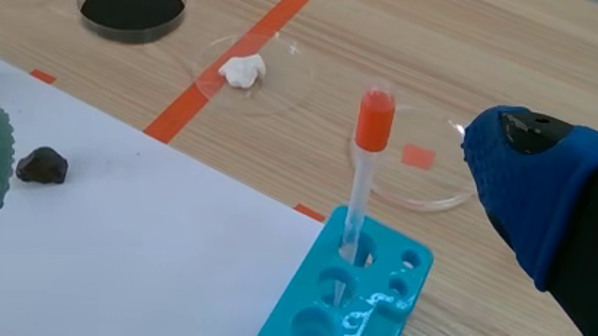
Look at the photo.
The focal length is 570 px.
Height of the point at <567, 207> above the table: 22.5 centimeters
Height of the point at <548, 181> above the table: 22.5 centimeters
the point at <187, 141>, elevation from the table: 0.0 centimeters
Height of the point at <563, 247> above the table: 21.7 centimeters
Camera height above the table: 29.2 centimeters
